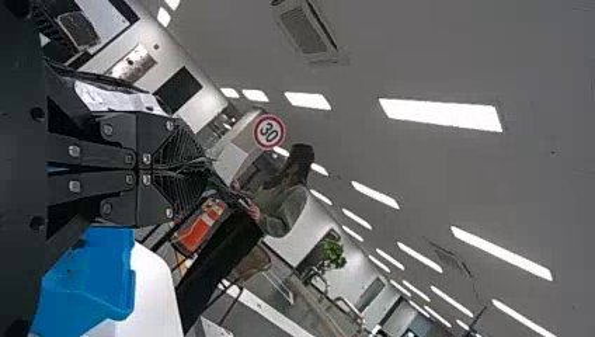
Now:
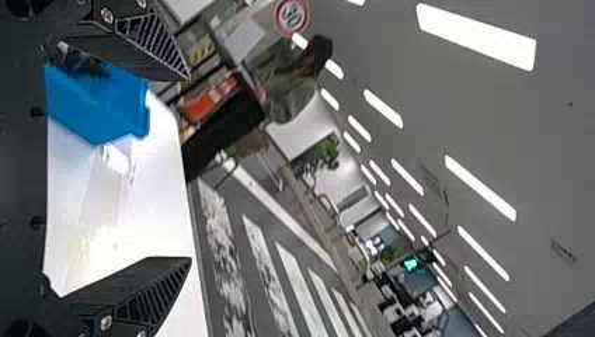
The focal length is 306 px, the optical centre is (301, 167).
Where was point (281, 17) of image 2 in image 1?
[259, 135]
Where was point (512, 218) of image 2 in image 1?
[549, 278]
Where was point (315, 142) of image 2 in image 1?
[316, 243]
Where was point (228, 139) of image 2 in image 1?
[227, 267]
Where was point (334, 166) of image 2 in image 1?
[342, 263]
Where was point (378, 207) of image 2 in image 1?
[399, 296]
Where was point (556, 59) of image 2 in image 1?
[520, 117]
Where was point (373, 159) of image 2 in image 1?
[379, 246]
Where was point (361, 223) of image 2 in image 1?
[386, 320]
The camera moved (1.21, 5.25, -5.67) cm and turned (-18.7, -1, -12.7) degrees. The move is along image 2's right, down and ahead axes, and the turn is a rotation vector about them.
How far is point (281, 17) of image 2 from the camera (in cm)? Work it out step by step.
In image 1: (259, 135)
Lens distortion: small
Corrected for the turn = (259, 135) rotated by (18.7, 1, 12.7) degrees = (281, 18)
Disparity in y = 18 - 17 = 1 px, too small to triangulate
Estimated depth ≈ 370.2 cm
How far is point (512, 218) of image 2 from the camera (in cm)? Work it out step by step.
In image 1: (549, 278)
Lens distortion: small
Corrected for the turn = (549, 278) rotated by (18.7, 1, 12.7) degrees = (518, 223)
Disparity in x = 518 - 512 = 6 px, too small to triangulate
Estimated depth ≈ 372.8 cm
